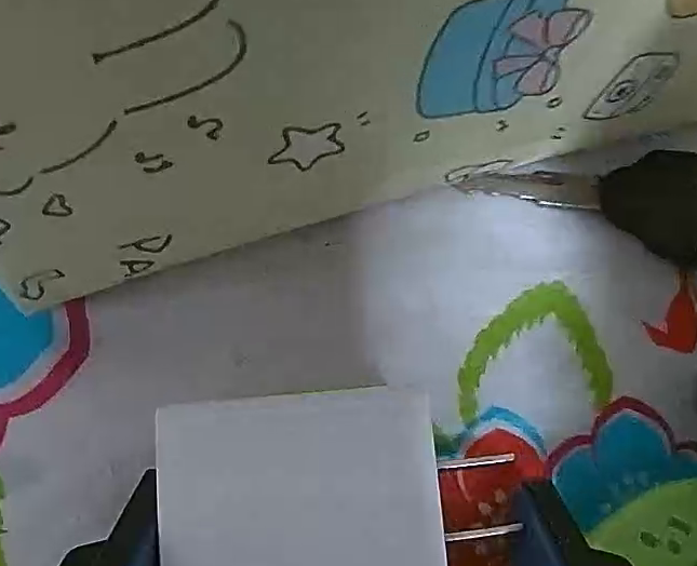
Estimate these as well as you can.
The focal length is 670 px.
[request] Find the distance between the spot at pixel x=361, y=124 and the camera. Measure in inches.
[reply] 4.2
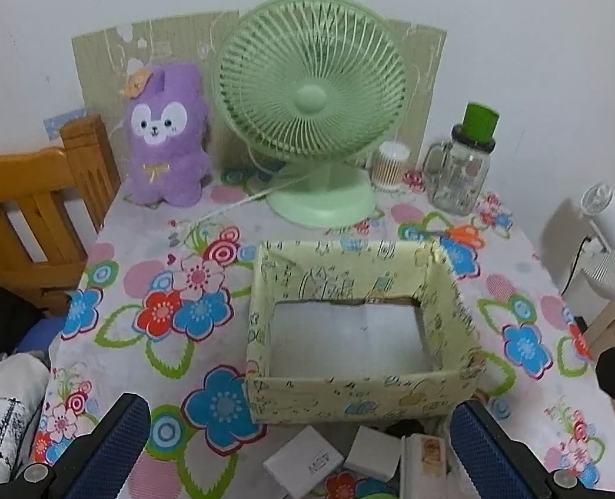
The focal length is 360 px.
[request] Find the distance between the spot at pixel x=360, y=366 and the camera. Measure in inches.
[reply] 14.2
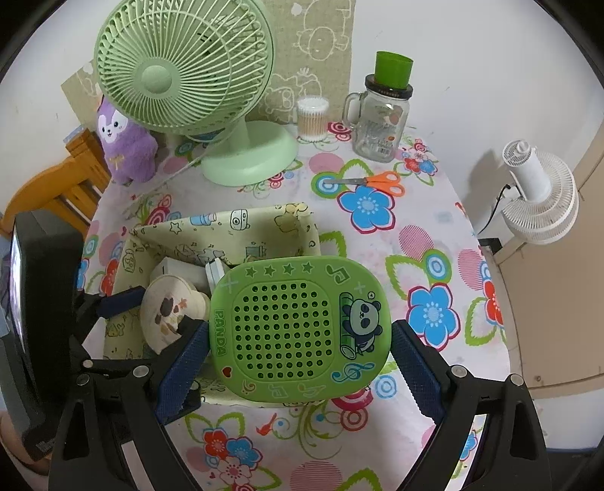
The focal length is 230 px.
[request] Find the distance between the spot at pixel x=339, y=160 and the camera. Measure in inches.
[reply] 14.2
